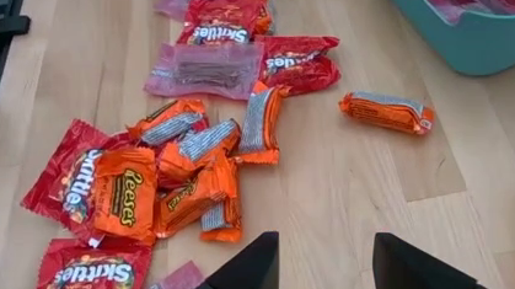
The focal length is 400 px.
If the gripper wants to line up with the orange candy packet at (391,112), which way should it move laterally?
Right.
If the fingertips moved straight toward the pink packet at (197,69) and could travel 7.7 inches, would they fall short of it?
Yes.
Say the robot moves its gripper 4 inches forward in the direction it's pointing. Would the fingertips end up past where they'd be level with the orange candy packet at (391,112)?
No.
